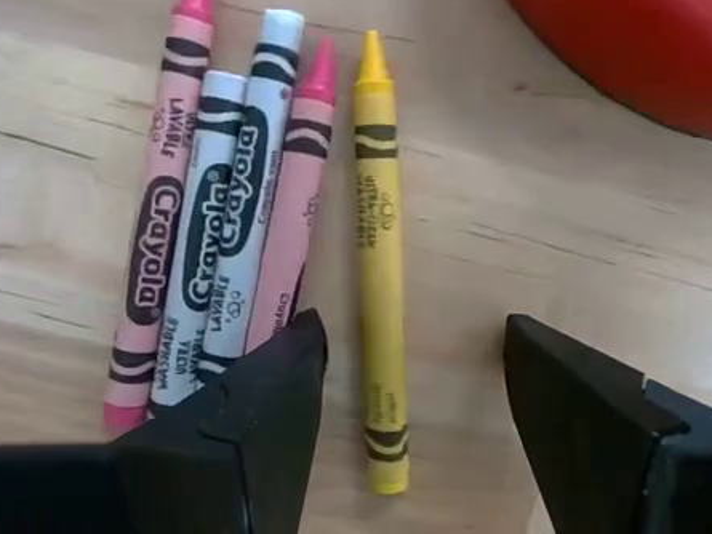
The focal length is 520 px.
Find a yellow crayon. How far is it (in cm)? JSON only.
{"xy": [380, 200], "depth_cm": 10.3}
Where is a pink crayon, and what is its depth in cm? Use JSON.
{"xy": [188, 45], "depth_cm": 10.0}
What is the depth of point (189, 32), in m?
0.100
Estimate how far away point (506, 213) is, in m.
0.109
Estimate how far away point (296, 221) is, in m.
0.104
